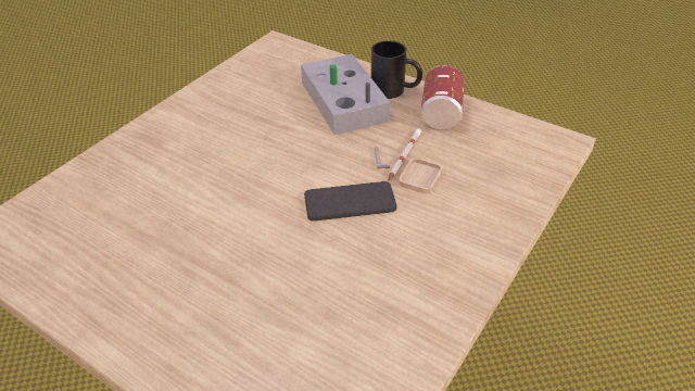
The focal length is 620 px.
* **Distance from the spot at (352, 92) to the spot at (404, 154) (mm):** 170
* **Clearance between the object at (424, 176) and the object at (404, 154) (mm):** 11
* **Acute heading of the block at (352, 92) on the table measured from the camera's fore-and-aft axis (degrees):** 21
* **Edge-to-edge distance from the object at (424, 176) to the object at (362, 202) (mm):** 16
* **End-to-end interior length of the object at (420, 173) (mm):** 63
